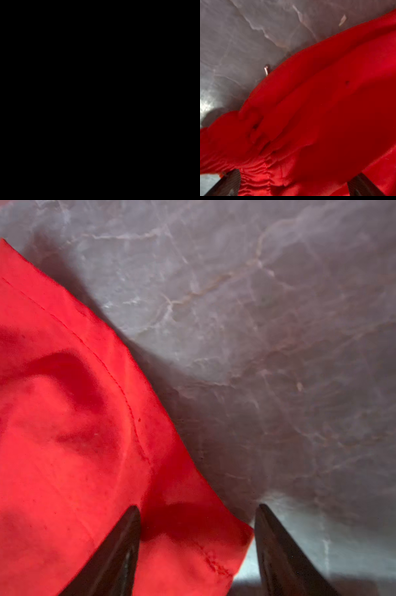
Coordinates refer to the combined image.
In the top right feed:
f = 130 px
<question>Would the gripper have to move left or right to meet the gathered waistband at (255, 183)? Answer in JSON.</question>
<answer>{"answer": "left"}</answer>
